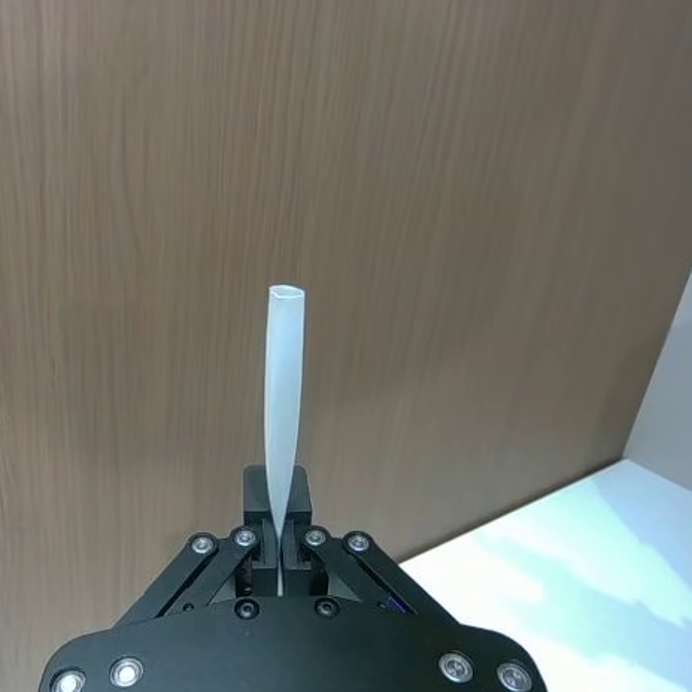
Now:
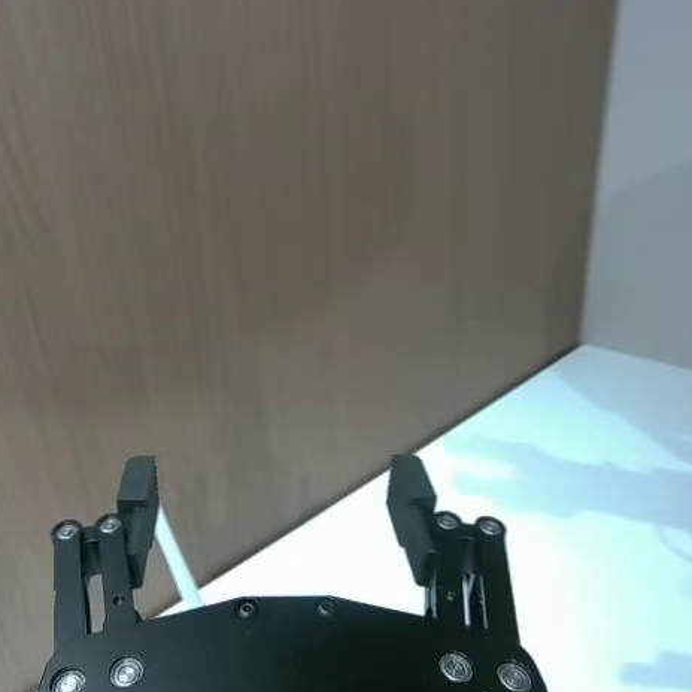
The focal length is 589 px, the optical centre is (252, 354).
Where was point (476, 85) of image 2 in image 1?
[591, 191]
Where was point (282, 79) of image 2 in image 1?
[411, 157]
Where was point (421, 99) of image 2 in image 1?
[536, 196]
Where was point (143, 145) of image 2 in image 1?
[261, 203]
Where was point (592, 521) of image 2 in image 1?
[620, 666]
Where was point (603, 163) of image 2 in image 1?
[689, 284]
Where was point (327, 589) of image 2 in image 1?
hidden
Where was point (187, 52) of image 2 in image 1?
[326, 116]
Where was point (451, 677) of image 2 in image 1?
on the gripper
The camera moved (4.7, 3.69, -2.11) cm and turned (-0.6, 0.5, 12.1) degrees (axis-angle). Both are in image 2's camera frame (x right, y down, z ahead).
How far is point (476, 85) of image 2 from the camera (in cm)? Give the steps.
Match in image 1: (591, 191)
Lens distortion: small
Corrected for the turn = (591, 191) rotated by (0.6, -0.5, -12.1) degrees = (543, 118)
Shift in x = 543 - 476 = 67 px
Pixels from centre = 543 - 252 = 291 px
Depth = (focal length * move right - pixels from centre * move ahead) / shift = (589 * 4.7 - 291 * (-2.11)) / 67 = (2768.3 - (-614.01)) / 67 = 3382.31 / 67 = 50.5 cm
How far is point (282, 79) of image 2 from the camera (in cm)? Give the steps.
Match in image 1: (411, 157)
Lens distortion: small
Corrected for the turn = (411, 157) rotated by (0.6, -0.5, -12.1) degrees = (361, 122)
Shift in x = 361 - 282 = 79 px
Pixels from centre = 361 - 252 = 109 px
Depth = (focal length * move right - pixels from centre * move ahead) / shift = (589 * 4.7 - 109 * (-2.11)) / 79 = (2768.3 - (-229.99)) / 79 = 2998.29 / 79 = 38.0 cm
